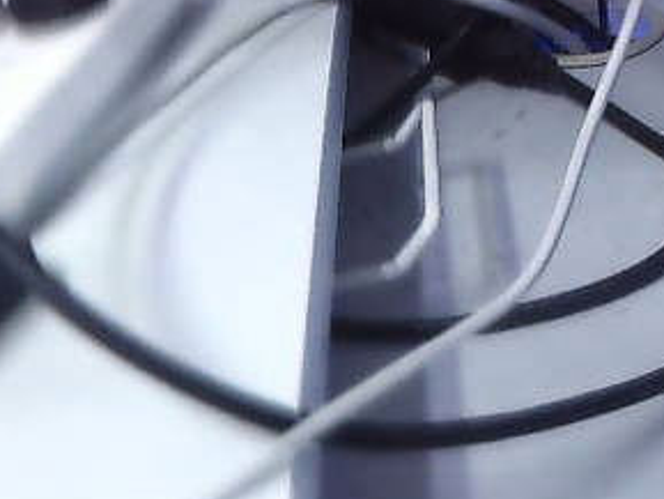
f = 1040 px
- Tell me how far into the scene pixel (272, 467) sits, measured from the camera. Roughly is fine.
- Approximately 9 inches.
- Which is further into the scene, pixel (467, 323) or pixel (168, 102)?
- I think pixel (168, 102).
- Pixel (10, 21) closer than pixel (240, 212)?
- nope
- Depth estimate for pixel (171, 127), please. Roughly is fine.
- The camera is 15 inches from pixel (171, 127).
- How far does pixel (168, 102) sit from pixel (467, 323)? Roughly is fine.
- About 6 inches apart.
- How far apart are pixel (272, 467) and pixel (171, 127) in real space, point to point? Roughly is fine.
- Close to 7 inches.
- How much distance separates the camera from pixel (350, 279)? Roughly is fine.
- 14 inches.
